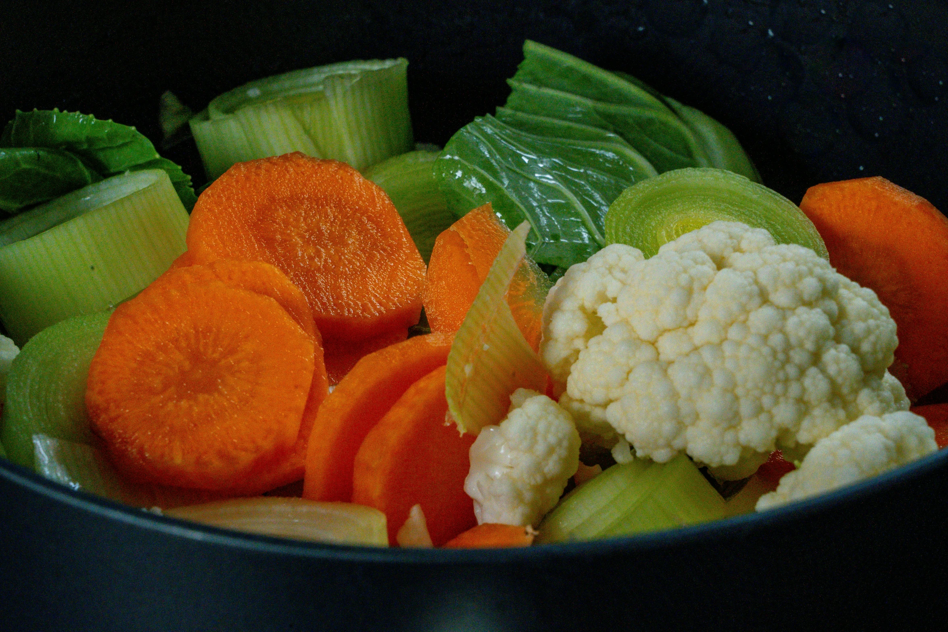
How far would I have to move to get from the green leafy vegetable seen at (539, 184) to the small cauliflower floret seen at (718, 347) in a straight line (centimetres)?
Close to 7.8 centimetres.
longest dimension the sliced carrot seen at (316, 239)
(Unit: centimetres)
Estimated 4.3 centimetres.
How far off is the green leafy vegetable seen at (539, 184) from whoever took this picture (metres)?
That's 0.233 metres.
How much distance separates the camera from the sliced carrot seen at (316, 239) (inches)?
8.3 inches.
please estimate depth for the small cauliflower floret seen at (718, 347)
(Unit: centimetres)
Somewhere near 16.6 centimetres.
